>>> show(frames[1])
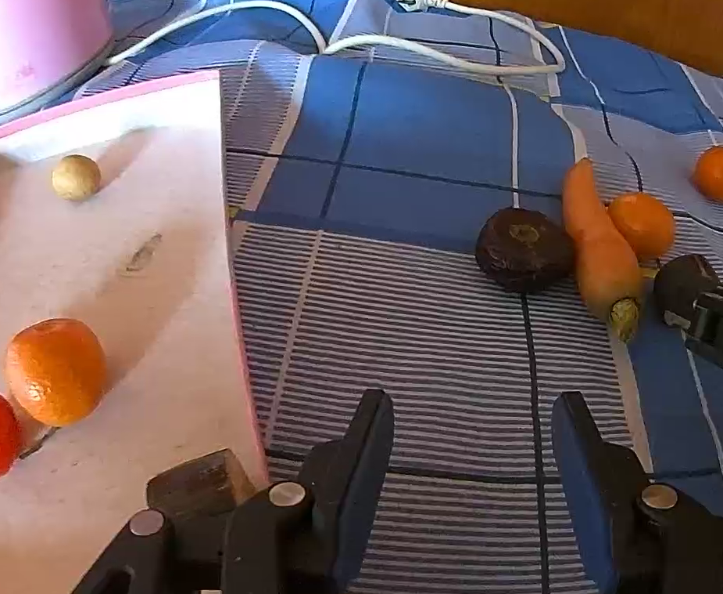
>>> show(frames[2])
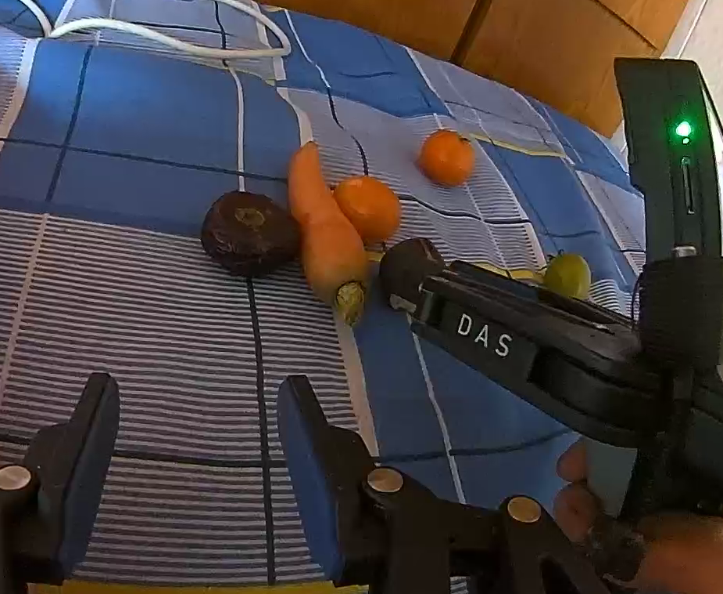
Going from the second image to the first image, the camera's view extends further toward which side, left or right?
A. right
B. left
B.
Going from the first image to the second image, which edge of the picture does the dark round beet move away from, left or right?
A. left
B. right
B.
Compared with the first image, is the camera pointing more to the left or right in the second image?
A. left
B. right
B.
